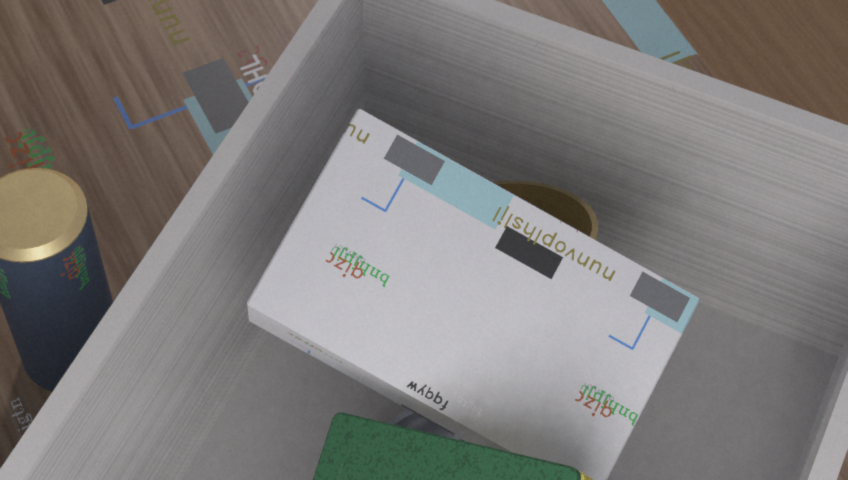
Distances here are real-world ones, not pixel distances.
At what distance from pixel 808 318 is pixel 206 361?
31.3cm

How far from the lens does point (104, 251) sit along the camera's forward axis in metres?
0.911

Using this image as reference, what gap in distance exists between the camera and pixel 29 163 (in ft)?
3.098

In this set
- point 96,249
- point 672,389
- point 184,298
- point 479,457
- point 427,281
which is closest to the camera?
point 479,457

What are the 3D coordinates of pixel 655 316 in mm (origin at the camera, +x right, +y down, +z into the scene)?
(97, 32, 690)

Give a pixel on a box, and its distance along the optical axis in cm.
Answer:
(469, 303), 68.4 cm

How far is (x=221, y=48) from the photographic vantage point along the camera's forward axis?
0.995 m

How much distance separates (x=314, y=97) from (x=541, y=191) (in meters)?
0.122

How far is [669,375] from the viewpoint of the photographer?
2.852 ft

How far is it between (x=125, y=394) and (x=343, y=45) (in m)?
0.212

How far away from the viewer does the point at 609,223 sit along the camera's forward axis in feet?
2.866

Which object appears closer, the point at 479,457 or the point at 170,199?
the point at 479,457

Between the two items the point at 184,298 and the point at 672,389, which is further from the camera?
the point at 672,389

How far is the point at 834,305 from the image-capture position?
0.843 metres

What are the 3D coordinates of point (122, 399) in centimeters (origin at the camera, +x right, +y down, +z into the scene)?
(-13.1, 6.9, 71.5)

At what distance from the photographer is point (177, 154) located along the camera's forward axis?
950 millimetres

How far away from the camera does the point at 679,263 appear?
0.874m

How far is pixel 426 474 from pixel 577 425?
0.244 feet
